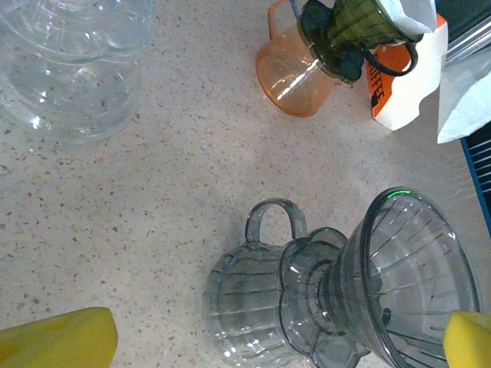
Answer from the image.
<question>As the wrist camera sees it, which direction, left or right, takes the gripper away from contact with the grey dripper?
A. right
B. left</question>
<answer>B.</answer>
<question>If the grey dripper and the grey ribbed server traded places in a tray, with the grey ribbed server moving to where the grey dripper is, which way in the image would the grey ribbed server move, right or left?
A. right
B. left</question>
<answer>A.</answer>
